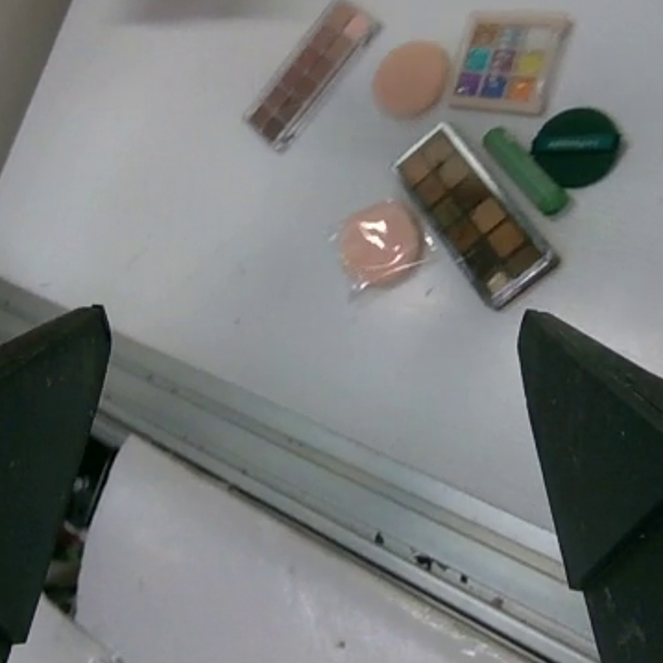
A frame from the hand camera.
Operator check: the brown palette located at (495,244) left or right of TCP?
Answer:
Right!
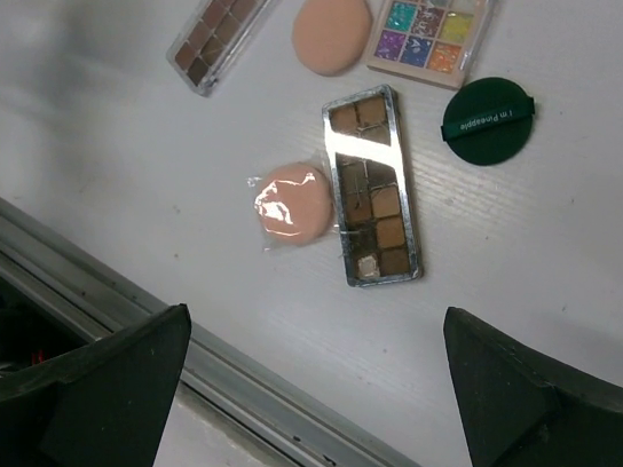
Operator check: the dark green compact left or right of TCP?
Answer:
Right!
